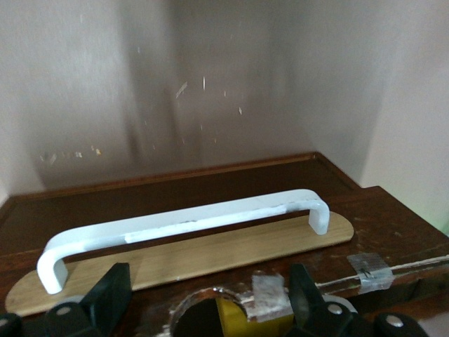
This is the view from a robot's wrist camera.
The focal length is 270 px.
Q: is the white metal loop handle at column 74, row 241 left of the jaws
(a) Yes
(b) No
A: (a) Yes
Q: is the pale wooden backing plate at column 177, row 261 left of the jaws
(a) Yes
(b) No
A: (a) Yes
